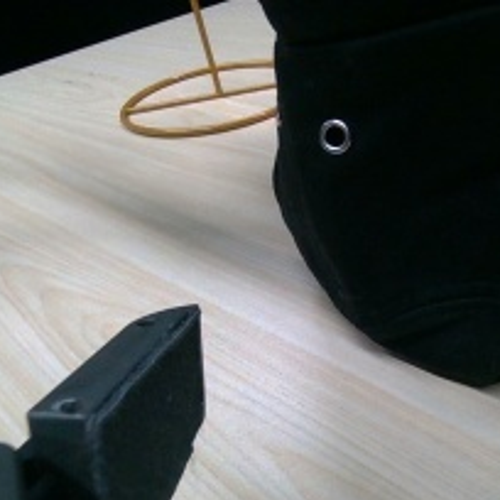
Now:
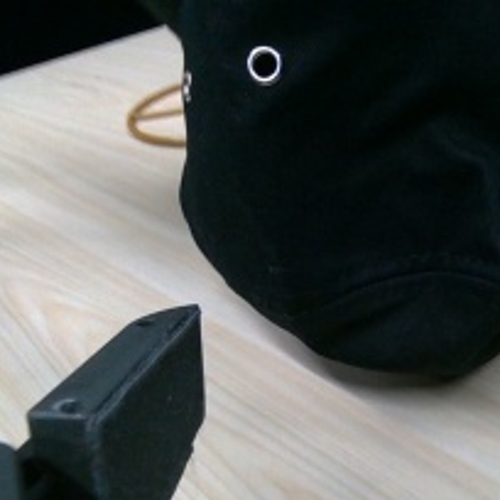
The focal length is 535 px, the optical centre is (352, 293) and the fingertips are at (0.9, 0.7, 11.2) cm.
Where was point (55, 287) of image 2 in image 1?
[49, 272]
